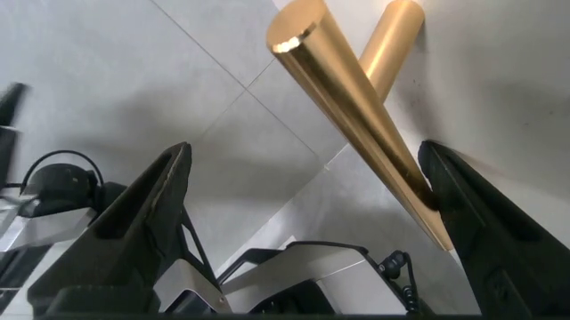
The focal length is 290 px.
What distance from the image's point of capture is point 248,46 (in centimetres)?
59.0

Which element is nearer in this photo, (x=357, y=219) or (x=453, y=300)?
(x=453, y=300)

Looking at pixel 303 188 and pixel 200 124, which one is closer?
pixel 200 124

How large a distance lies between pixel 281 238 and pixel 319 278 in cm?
48.0

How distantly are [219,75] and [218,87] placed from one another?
29 millimetres

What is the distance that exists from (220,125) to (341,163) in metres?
0.431

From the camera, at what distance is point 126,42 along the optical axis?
1.726 ft

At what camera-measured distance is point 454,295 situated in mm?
617

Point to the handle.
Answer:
[356,116]

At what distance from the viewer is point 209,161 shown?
0.743 metres

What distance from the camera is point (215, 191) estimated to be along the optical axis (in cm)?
82.0

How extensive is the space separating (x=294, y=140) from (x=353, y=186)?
0.242 metres

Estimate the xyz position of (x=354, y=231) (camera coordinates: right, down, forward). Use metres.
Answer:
(0.200, 0.208, 0.834)

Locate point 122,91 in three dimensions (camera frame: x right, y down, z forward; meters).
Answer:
(-0.317, -0.134, 0.568)

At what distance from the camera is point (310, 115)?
30.15 inches

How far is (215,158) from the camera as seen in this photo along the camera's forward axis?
74.4 cm

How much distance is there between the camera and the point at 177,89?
1.959 feet
